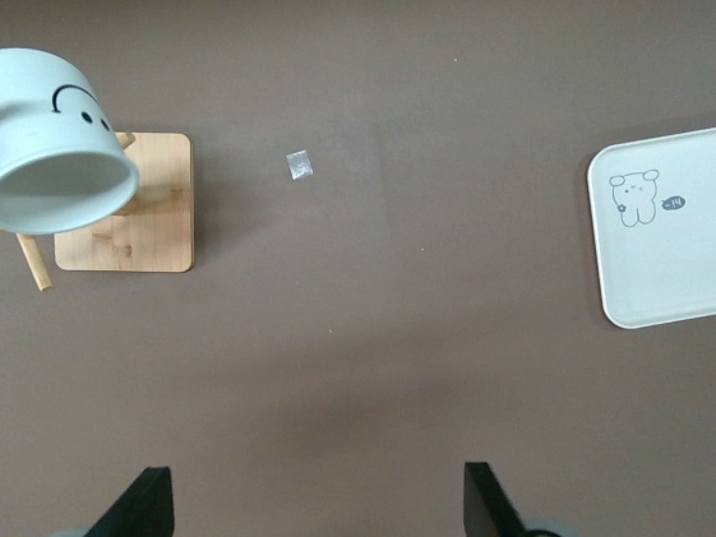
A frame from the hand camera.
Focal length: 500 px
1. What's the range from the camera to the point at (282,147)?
around 583 mm
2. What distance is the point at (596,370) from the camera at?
around 607 mm
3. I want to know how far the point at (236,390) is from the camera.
around 600 mm
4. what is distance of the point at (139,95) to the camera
around 577 mm
